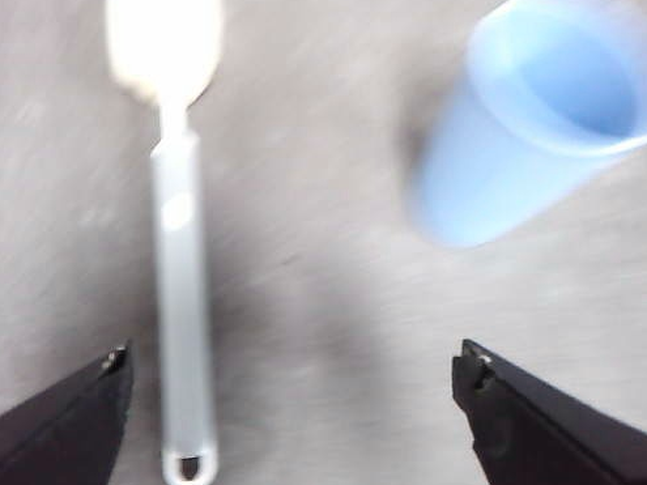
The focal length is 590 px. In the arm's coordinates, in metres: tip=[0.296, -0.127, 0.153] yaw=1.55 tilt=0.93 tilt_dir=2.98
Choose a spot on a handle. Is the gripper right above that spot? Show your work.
Handle: at (188, 451)
Where the gripper would land: (233, 479)
Error right in the image: about -0.019 m
Error up in the image: about 0.011 m
Image right, in the arm's axes = (cos(yaw), sin(yaw)) = (cos(1.55), sin(1.55)) = (0.021, 1.000)
Image up, in the arm's axes = (-sin(yaw), cos(yaw)) = (-1.000, 0.021)
Move = error right * image right + error up * image up = -0.019 * (0.021, 1.000) + 0.011 * (-1.000, 0.021) = (-0.011, -0.019) m
New position = tip + move = (0.296, -0.127) + (-0.011, -0.019) = (0.285, -0.146) m
Distance to move = sqrt((-0.011)^2 + (-0.019)^2) = 0.022 m
Lined up (within 0.02 m)? 0.022 >= 0.02, so no
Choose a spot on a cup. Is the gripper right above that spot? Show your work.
Cup: at (571, 81)
Where the gripper would land: (233, 479)
Error right in the image: about 0.141 m
Error up in the image: about 0.165 m
Image right, in the arm's axes = (cos(yaw), sin(yaw)) = (cos(1.55), sin(1.55)) = (0.021, 1.000)
Image up, in the arm's axes = (-sin(yaw), cos(yaw)) = (-1.000, 0.021)
Move = error right * image right + error up * image up = 0.141 * (0.021, 1.000) + 0.165 * (-1.000, 0.021) = (-0.162, 0.144) m
New position = tip + move = (0.296, -0.127) + (-0.162, 0.144) = (0.134, 0.017) m
Distance to move = sqrt((-0.162)^2 + 0.144^2) = 0.217 m
Lined up (within 0.02 m)? 0.217 >= 0.02, so no
